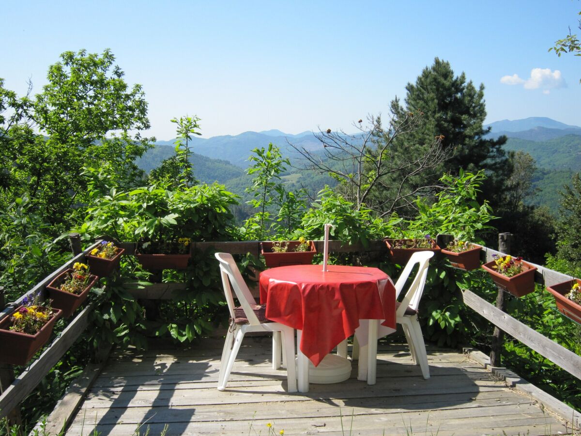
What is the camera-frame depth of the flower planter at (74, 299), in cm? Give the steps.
Edge pixels: (97, 276), (63, 316)
Real span across the view ~ 30.0 cm
Apparent span = sqrt((97 - 63)**2 + (316 - 276)**2) = 52 px
Focal length ~ 460 px
Distance = focal length * real span / apparent span = 460 * 30.0 / 52 = 265.4 cm
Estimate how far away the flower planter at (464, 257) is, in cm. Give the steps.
Edge pixels: (443, 253), (482, 247)
Real span across the view ~ 30.7 cm
Apparent span = sqrt((482 - 443)**2 + (253 - 247)**2) = 39 px
Distance = focal length * real span / apparent span = 460 * 30.7 / 39 = 362.1 cm
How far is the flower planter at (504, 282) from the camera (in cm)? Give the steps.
Edge pixels: (482, 267), (536, 268)
Real span across the view ~ 34.0 cm
Apparent span = sqrt((536 - 482)**2 + (268 - 267)**2) = 54 px
Distance = focal length * real span / apparent span = 460 * 34.0 / 54 = 289.6 cm
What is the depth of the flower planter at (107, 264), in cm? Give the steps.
Edge pixels: (86, 256), (121, 256)
Real span across the view ~ 24.7 cm
Apparent span = 121 - 86 = 35 px
Distance = focal length * real span / apparent span = 460 * 24.7 / 35 = 324.6 cm
